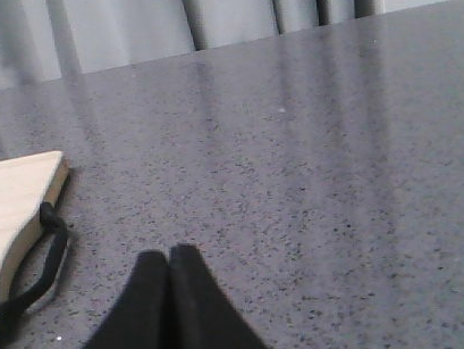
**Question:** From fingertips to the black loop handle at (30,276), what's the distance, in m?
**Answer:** Around 0.22 m, I'd say.

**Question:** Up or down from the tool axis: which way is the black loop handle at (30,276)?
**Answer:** Move down.

